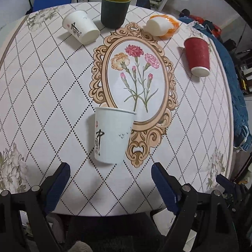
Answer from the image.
[request] Measure longest side of the white paper cup seen at (111,135).
Options: 13.3 cm | 6.0 cm | 8.9 cm
[reply] 8.9 cm
[request] What would you say the width of the white paper cup seen at (111,135) is?
Options: 1.3 cm | 2.1 cm | 3.5 cm | 5.6 cm
[reply] 5.6 cm
[request] distance from camera to the patterned tablecloth seen at (41,106)?
Options: 10.8 cm | 22.8 cm | 15.7 cm
[reply] 22.8 cm
